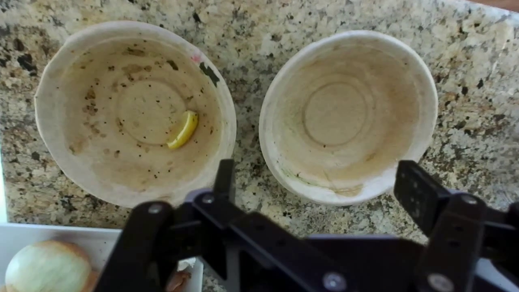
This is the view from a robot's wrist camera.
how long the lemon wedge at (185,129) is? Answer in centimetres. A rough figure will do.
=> 5 centimetres.
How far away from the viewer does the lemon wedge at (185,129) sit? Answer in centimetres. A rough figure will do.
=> 36 centimetres.
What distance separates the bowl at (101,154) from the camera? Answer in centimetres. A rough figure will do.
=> 36 centimetres.
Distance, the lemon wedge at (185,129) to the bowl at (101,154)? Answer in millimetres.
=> 107 millimetres.
